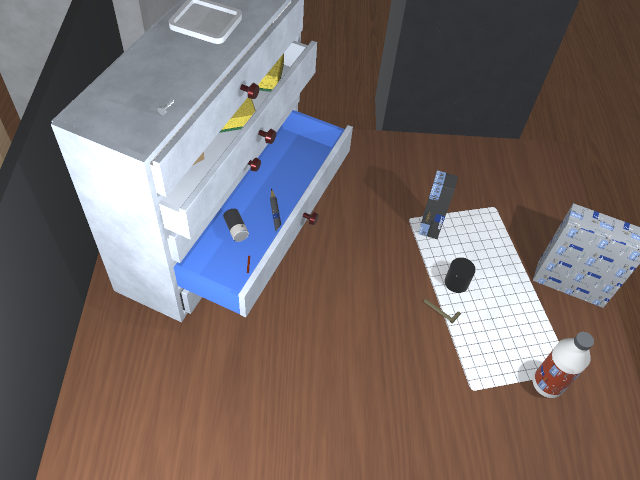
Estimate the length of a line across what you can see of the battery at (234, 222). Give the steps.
Real size ≈ 6.5 cm
Edge pixels: (229, 210), (242, 239)
Apparent size = √((242 − 229)² + (239 − 210)²) = 32 px
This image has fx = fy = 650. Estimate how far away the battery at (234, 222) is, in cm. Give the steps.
Distance from the camera = focal length × real size / apparent size = 650 × 6.5 / 32 = 132.0 cm
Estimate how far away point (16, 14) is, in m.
1.691
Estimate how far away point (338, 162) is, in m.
1.397
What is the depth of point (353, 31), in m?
3.375
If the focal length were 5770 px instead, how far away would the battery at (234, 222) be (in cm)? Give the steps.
Distance from the camera = focal length × real size / apparent size = 5770 × 6.5 / 32 = 1172.0 cm
